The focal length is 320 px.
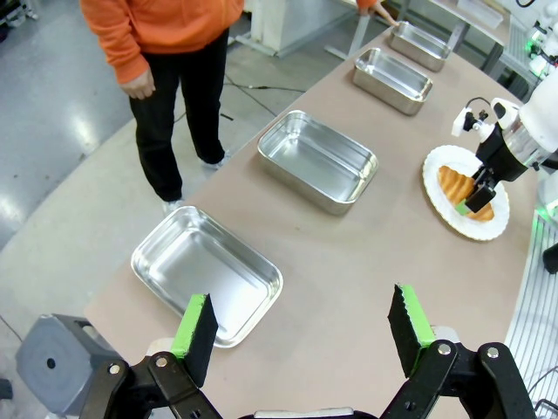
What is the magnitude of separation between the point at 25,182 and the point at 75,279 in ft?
2.451

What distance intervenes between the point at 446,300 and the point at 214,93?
103.0 cm

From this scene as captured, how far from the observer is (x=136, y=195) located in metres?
1.501

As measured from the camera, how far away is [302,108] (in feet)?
2.051

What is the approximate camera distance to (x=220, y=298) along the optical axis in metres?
0.428

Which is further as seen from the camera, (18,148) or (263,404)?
(18,148)

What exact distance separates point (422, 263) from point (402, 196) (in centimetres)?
12.9

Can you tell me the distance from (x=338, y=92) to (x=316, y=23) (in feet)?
6.344

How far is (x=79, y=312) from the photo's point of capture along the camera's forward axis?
1201 mm

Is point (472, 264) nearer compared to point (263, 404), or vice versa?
point (263, 404)

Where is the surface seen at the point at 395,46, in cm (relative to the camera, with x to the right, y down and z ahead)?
(33.5, -48.1, 77.8)

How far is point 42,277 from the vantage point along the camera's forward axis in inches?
48.85

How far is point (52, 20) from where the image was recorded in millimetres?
2262

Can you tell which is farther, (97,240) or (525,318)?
(97,240)

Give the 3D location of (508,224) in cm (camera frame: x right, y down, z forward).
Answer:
(49.0, 2.3, 54.9)

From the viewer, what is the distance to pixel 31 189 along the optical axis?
142.8 cm

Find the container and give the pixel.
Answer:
(421,45)

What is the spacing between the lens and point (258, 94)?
1.880 meters
